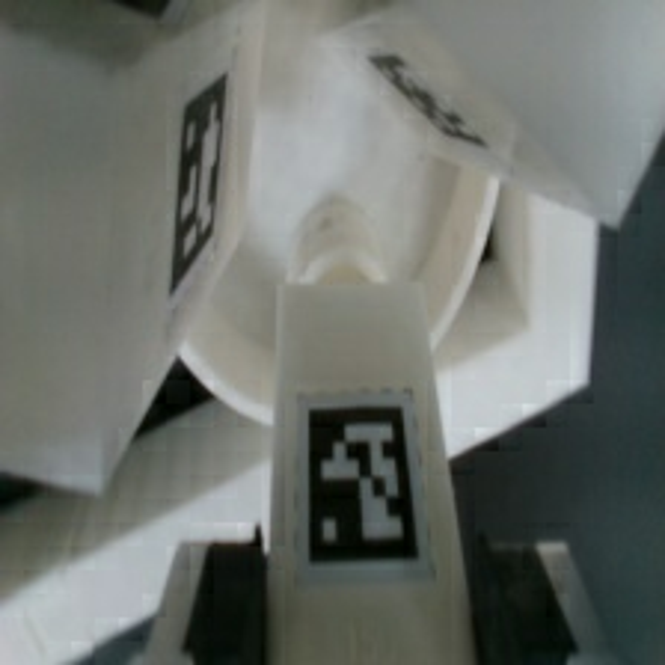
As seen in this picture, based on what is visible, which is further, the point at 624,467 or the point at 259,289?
the point at 624,467

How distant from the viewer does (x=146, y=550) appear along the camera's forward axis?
149 mm

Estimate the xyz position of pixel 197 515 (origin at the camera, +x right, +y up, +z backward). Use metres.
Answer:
(-0.044, -0.033, -0.148)

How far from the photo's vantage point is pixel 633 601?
23.4 centimetres

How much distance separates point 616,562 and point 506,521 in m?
0.06

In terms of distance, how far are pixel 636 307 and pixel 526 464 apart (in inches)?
2.14

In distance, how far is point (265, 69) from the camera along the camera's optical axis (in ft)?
0.45

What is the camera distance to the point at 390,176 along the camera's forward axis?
0.15 m

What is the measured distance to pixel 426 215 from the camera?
0.15m

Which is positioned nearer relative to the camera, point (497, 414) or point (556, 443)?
point (497, 414)

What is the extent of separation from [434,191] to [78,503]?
128 mm

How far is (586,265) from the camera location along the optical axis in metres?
0.14

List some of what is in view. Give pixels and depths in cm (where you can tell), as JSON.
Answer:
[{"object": "stool leg", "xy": [363, 446]}, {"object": "seat", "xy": [446, 253], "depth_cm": 14.9}]

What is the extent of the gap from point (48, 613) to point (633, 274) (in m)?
0.22

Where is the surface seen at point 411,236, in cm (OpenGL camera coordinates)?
(2.5, 1.7, -15.6)

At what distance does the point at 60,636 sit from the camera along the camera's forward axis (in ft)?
0.51

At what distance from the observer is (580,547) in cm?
21.8
